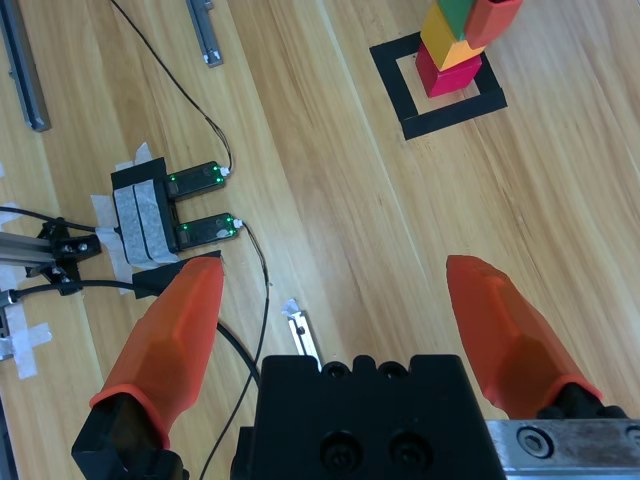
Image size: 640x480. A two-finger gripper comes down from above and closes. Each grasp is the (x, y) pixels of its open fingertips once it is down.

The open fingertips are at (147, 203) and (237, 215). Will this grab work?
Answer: No

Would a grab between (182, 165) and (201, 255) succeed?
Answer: Yes

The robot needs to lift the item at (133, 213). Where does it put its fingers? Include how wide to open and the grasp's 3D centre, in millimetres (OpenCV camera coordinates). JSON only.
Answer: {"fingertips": [[170, 169], [192, 258]], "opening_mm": 90, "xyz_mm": [-132, -33, 372]}

